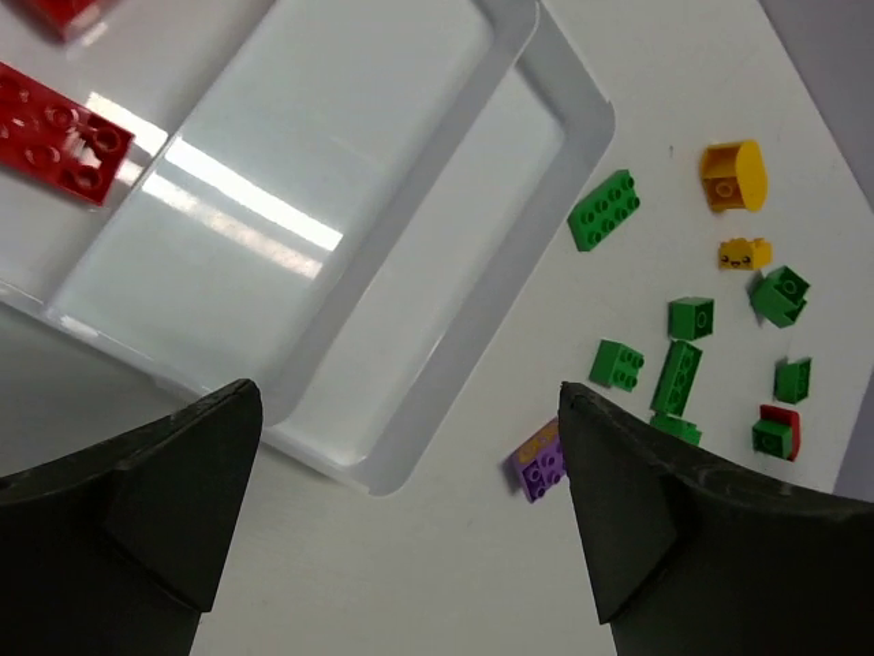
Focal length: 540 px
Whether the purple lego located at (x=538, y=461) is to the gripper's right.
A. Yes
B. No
A. Yes
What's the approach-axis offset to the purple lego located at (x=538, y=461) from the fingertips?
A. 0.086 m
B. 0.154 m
A. 0.086 m
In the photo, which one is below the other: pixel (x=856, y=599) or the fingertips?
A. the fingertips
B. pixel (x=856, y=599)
B. pixel (x=856, y=599)
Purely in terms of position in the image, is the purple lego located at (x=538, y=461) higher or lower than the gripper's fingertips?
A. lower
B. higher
A. lower
